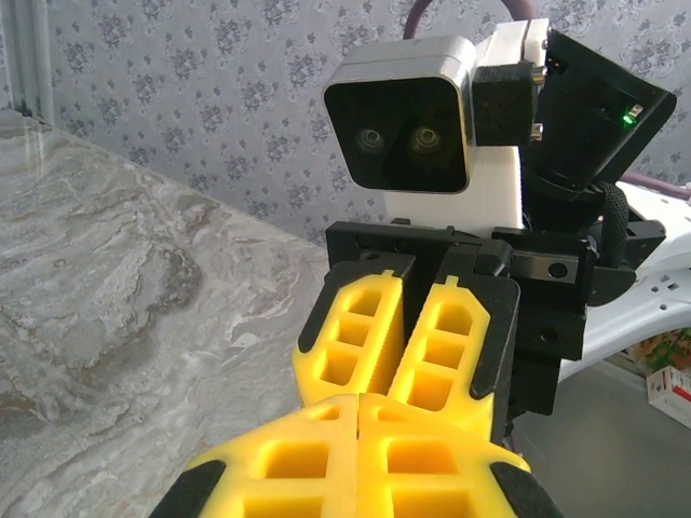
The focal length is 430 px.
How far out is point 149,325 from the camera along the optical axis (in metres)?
0.476

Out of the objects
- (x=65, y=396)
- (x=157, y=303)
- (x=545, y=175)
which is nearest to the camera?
(x=545, y=175)

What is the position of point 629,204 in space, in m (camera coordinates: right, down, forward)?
(0.185, -0.037, 0.278)

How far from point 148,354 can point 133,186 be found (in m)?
0.307

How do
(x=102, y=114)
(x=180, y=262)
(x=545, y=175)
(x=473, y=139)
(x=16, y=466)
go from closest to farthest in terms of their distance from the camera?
(x=473, y=139), (x=545, y=175), (x=16, y=466), (x=180, y=262), (x=102, y=114)

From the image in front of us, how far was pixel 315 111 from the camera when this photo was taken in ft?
2.100

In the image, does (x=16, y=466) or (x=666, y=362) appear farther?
(x=666, y=362)

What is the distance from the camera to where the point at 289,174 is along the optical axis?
709 mm

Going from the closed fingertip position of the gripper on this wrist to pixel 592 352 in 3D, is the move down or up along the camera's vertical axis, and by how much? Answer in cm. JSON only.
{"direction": "down", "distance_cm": 5.0}

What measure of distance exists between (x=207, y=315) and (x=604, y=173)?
44.3 cm

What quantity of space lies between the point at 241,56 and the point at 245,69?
18 mm

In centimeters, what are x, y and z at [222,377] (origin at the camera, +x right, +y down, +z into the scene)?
(-14.0, 12.9, 46.3)

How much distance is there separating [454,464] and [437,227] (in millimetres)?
112

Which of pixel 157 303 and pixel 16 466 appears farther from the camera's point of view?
pixel 157 303

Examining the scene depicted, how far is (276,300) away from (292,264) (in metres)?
0.081

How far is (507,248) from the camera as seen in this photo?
0.140m

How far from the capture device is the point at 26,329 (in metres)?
0.421

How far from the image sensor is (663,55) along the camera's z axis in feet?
1.683

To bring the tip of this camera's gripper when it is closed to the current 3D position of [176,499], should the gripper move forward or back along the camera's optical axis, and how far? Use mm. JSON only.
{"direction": "back", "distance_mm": 38}

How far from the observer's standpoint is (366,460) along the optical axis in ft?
0.208

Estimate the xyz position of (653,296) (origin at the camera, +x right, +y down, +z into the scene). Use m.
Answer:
(0.246, 0.030, 0.340)

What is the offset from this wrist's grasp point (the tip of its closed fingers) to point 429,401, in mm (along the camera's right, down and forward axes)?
(19, 3, 19)

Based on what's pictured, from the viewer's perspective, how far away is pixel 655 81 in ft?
1.735

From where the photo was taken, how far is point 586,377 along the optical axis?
2.363 ft

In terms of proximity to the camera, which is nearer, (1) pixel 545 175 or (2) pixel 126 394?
(1) pixel 545 175

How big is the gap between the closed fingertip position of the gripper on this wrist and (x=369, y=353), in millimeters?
28

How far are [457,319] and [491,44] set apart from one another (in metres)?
0.081
